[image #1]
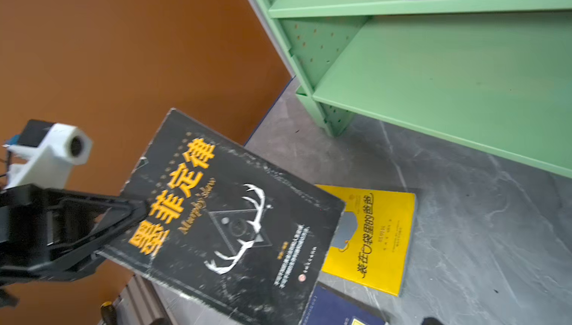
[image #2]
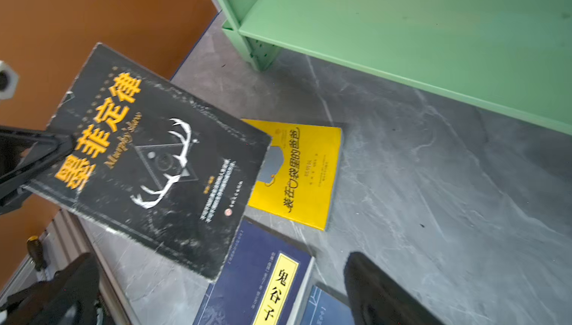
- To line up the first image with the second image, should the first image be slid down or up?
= up
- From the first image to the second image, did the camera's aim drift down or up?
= down
